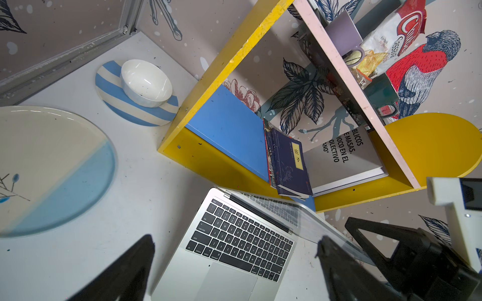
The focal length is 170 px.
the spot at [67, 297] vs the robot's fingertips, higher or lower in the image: lower
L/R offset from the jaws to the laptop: left: 0.7 inches
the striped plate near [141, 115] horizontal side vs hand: left
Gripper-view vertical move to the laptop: down
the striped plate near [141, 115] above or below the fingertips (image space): above
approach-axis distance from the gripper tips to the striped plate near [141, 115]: 14.5 inches
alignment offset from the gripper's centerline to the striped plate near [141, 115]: left: 9.9 inches, then down: 1.7 inches
